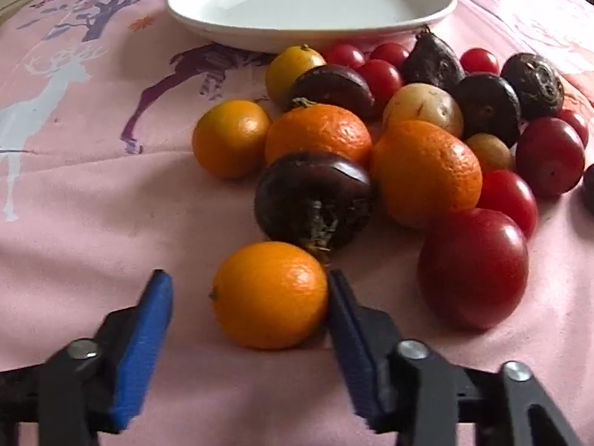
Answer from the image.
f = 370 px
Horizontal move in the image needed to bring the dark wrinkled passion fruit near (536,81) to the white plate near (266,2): left.
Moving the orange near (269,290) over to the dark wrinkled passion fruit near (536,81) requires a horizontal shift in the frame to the right.
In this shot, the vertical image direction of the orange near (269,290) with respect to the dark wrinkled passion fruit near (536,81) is down.
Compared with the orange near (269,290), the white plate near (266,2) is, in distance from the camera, farther.
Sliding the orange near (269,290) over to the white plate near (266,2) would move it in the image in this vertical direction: up.
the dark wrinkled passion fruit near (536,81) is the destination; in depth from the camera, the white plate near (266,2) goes closer
